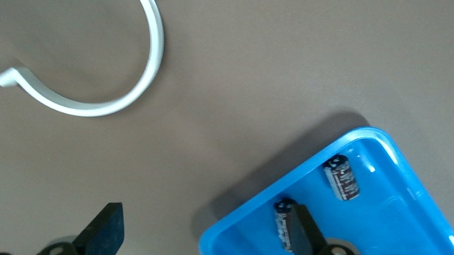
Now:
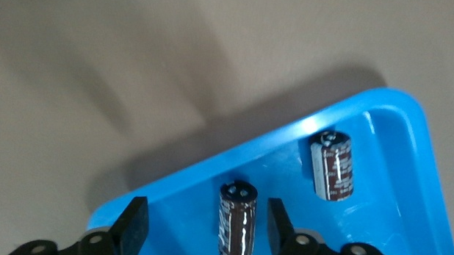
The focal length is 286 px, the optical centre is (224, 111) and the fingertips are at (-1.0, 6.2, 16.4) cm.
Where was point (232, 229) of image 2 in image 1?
[288, 230]
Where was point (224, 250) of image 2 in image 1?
[285, 245]
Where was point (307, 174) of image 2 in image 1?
[327, 186]
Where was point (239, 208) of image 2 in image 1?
[288, 216]
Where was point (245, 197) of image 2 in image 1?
[290, 208]
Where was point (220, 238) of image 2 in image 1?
[280, 237]
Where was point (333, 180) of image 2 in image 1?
[343, 187]
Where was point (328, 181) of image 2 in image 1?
[341, 188]
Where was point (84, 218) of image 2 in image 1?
[192, 244]
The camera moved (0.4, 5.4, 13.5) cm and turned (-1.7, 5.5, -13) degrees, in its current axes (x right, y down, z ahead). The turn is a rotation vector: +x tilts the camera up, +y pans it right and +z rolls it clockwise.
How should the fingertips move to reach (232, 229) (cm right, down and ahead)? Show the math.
Same point in image 1: (288, 230)
Lens distortion: small
Corrected for the turn = (288, 230) rotated by (1.7, -5.5, 13) degrees = (233, 227)
Disparity in y = 227 - 229 = -2 px, too small to triangulate
Depth ≈ 21.9 cm
Right of the camera = (x - centre x) * depth / focal length = (232 - 224) * 21.9 / 286 = 0.6 cm
Down from the camera = (y - centre y) * depth / focal length = (229 - 111) * 21.9 / 286 = 9.0 cm
Offset = (right, down, depth) - fingertips = (0.6, 9.0, 21.9) - (-1.0, 6.2, 16.4) = (1.6, 2.8, 5.5) cm
Would the fingertips close on that exact spot? no
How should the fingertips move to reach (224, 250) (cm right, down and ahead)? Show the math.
Same point in image 1: (285, 245)
Lens distortion: small, but the parallax is too slight for a reliable depth
Depth ≈ 22.9 cm
Right of the camera = (x - centre x) * depth / focal length = (224 - 224) * 22.9 / 286 = 0.0 cm
Down from the camera = (y - centre y) * depth / focal length = (250 - 111) * 22.9 / 286 = 11.1 cm
Offset = (right, down, depth) - fingertips = (0.0, 11.1, 22.9) - (-1.0, 6.2, 16.4) = (1.0, 4.9, 6.5) cm
Would the fingertips close on that exact spot? no
